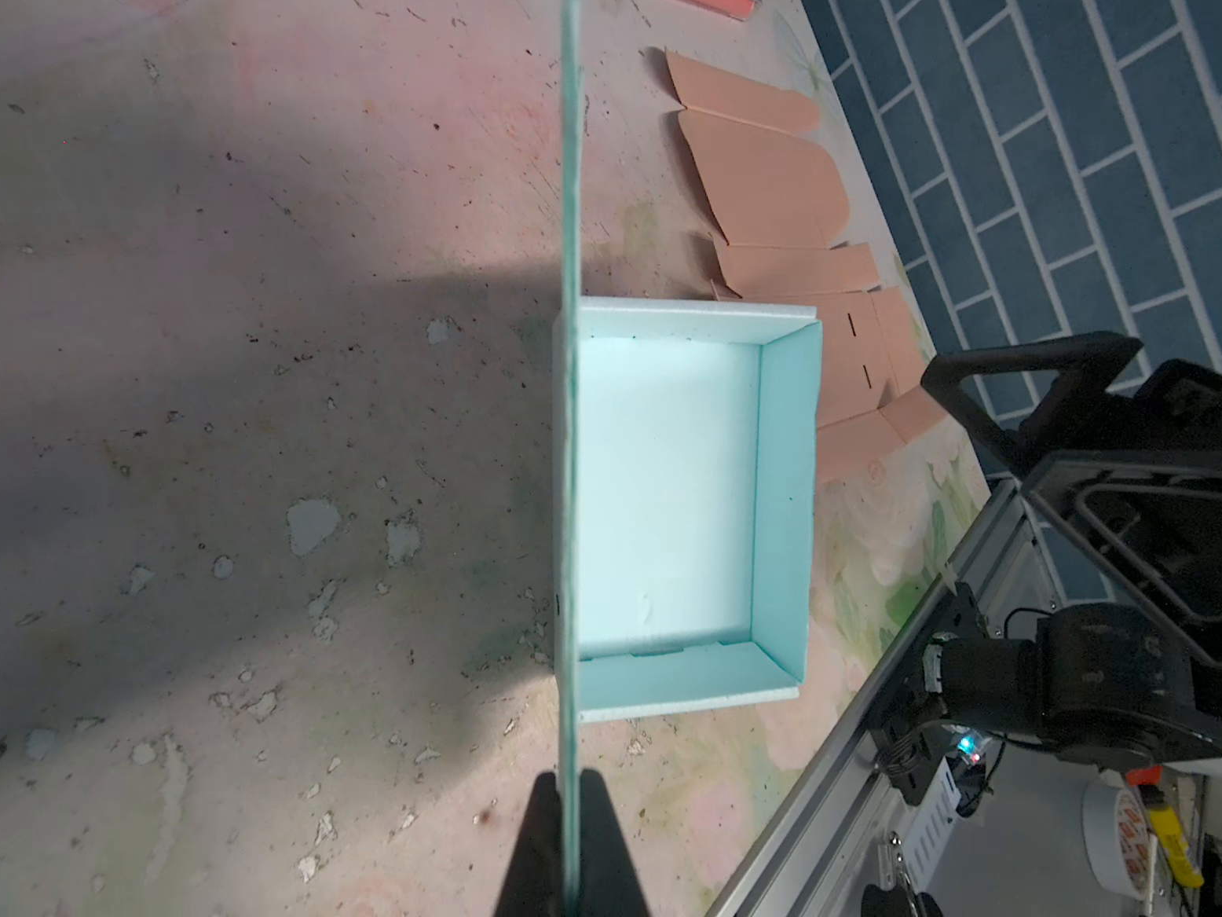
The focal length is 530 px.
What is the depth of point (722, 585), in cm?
26.1
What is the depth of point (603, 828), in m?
0.08
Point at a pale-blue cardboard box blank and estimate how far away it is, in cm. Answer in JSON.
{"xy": [697, 375], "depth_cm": 24.9}
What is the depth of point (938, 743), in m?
0.40
